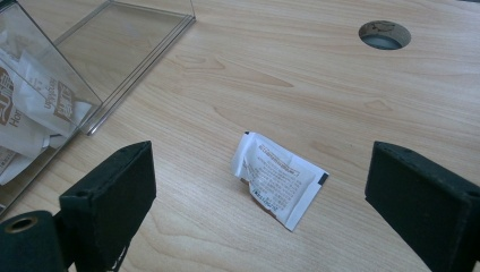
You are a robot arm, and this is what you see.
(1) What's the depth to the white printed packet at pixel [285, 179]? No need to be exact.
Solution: The white printed packet at pixel [285, 179] sits about 7 inches away.
